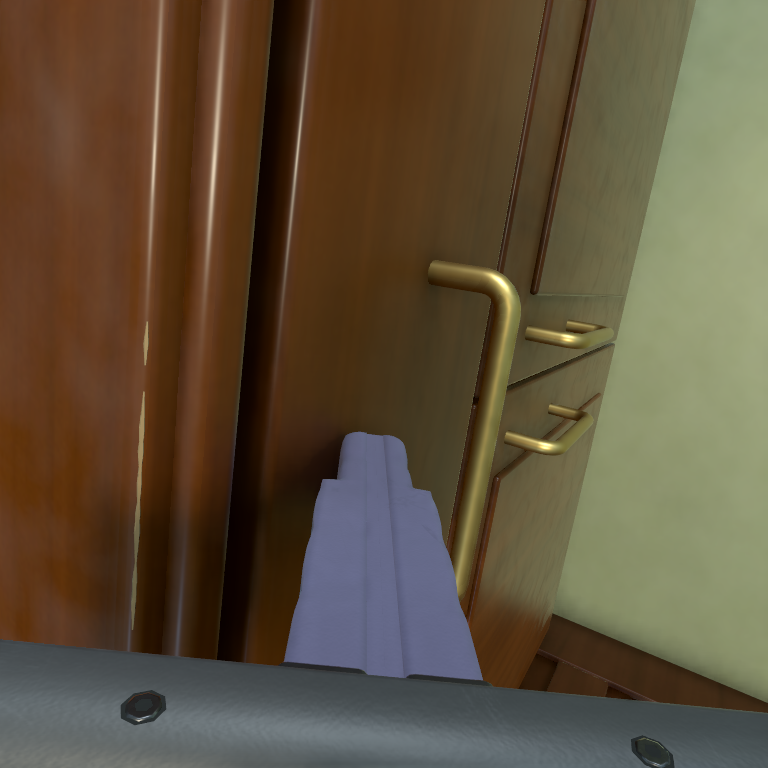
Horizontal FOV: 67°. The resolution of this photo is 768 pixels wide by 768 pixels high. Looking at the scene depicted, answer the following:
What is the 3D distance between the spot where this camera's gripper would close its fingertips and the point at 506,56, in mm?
185

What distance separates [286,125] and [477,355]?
0.589 feet

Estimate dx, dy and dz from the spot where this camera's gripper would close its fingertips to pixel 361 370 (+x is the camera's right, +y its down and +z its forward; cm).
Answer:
(-0.3, -3.4, -0.4)

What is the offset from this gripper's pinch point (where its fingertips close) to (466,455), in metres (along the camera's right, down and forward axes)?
(0.053, 0.012, 0.126)

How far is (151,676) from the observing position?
6.8 centimetres

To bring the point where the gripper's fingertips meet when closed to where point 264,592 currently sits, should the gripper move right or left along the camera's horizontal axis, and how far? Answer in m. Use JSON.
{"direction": "left", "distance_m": 0.033}

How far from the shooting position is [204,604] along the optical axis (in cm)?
14.1

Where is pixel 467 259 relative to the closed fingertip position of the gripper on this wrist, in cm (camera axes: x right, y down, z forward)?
(4.3, -8.6, 5.6)

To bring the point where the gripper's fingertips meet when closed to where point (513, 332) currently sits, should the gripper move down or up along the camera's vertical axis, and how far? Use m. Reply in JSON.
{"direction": "up", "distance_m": 0.049}

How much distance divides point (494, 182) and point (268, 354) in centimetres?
16.0

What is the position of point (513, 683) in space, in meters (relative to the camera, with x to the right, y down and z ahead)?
(0.148, 0.343, 0.657)

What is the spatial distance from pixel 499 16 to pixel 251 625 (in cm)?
24.7

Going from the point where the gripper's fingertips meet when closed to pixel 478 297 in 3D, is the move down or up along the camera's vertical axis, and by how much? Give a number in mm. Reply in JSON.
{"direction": "up", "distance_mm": 72}

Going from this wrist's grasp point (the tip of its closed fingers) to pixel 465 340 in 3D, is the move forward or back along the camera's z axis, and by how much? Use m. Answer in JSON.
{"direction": "forward", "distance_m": 0.078}

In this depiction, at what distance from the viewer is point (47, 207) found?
127mm

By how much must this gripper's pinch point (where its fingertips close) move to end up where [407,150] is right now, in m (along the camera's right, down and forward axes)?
(0.013, -0.108, -0.011)

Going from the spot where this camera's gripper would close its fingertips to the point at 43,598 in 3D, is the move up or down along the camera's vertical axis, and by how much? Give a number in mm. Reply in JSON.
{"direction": "down", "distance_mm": 26}

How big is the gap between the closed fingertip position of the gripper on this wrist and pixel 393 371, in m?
0.040

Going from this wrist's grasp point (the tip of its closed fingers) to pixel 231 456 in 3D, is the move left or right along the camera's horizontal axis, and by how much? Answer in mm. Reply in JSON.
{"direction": "left", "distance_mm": 32}

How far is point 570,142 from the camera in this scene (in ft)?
1.132
